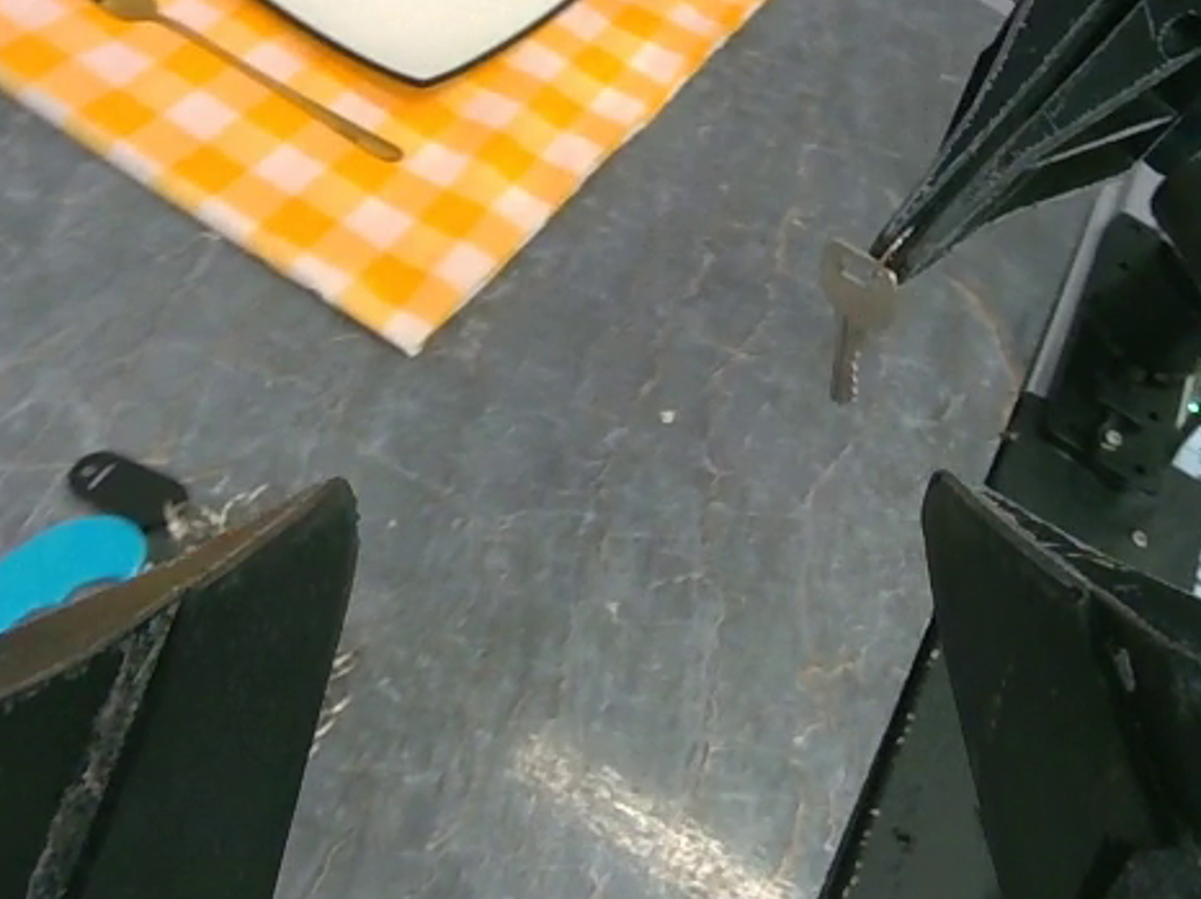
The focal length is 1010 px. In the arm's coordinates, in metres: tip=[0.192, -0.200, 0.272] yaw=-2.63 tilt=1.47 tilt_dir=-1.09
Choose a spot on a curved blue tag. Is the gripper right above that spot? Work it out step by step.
Curved blue tag: at (91, 552)
Where the gripper would land: (469, 812)
Error right in the image ≈ -0.148 m
Error up in the image ≈ 0.082 m
Image right, in the arm's axes = (cos(yaw), sin(yaw)) = (cos(-2.63), sin(-2.63)) = (-0.872, -0.490)
Image up, in the arm's axes = (-sin(yaw), cos(yaw)) = (0.490, -0.872)
Move = error right * image right + error up * image up = -0.148 * (-0.872, -0.490) + 0.082 * (0.490, -0.872) = (0.169, 0.001) m
Goal = tip + move = (0.192, -0.200) + (0.169, 0.001) = (0.361, -0.199) m
Distance to move = sqrt(0.169^2 + 0.001^2) = 0.169 m
Lined up (within 0.02 m)? 0.169 >= 0.02, so no
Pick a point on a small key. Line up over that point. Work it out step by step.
Small key: at (856, 282)
Where the gripper would land: (469, 812)
Error right in the image ≈ 0.070 m
Error up in the image ≈ 0.092 m
Image right, in the arm's axes = (cos(yaw), sin(yaw)) = (cos(-2.63), sin(-2.63)) = (-0.872, -0.490)
Image up, in the arm's axes = (-sin(yaw), cos(yaw)) = (0.490, -0.872)
Move = error right * image right + error up * image up = 0.070 * (-0.872, -0.490) + 0.092 * (0.490, -0.872) = (-0.016, -0.115) m
Goal = tip + move = (0.192, -0.200) + (-0.016, -0.115) = (0.176, -0.315) m
Distance to move = sqrt((-0.016)^2 + (-0.115)^2) = 0.116 m
Already lined up (within 0.02 m)? 0.116 >= 0.02, so no
